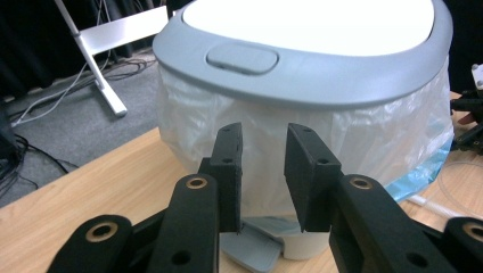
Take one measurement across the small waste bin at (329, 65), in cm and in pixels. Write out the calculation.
Actual span ≈ 22.1 cm
Edges: (158, 118), (450, 118)
Apparent span = 450 - 158 = 292 px
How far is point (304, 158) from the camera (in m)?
0.08
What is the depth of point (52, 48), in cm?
163.1
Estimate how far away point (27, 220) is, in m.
0.35
